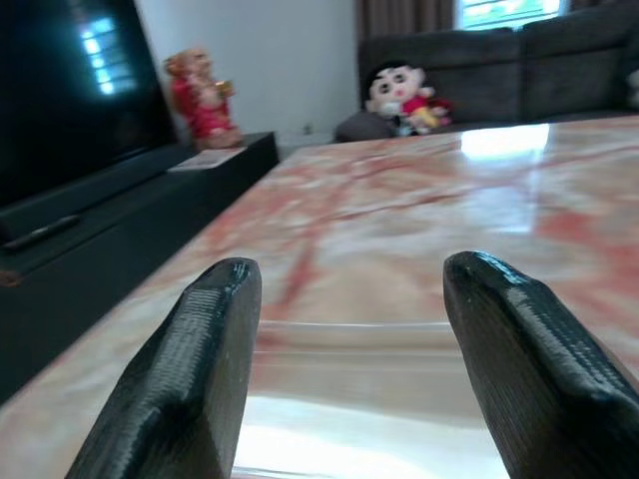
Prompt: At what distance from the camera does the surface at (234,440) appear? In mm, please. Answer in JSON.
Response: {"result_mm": 72}

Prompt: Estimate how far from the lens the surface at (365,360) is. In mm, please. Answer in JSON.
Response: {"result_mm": 244}

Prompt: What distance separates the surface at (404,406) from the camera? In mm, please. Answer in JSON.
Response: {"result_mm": 211}

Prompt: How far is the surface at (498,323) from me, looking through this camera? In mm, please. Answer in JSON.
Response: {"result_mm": 72}

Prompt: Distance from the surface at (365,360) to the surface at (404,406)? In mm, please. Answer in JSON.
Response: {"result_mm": 40}

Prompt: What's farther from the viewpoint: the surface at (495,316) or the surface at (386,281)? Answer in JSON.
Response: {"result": "surface at (386,281)"}

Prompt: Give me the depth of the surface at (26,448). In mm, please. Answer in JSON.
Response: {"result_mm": 223}

